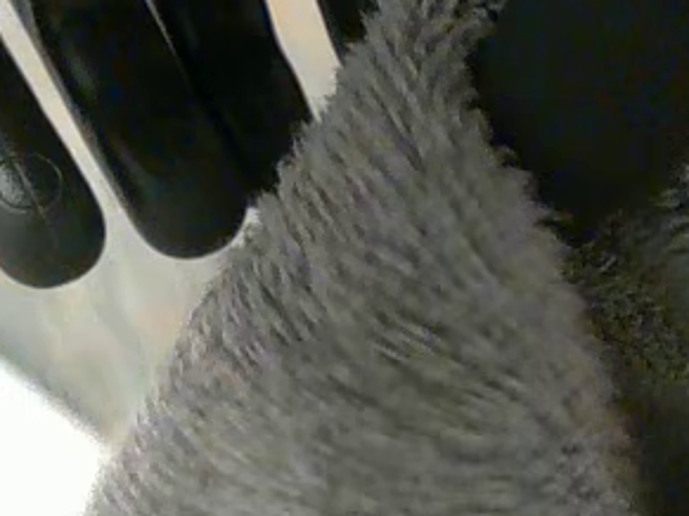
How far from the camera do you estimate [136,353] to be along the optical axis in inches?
21.11

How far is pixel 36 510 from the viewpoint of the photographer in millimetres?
485

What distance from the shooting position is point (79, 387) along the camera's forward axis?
54.1 cm

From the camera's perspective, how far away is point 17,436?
1.724ft

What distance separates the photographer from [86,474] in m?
0.516

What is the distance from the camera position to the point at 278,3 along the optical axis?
0.522m
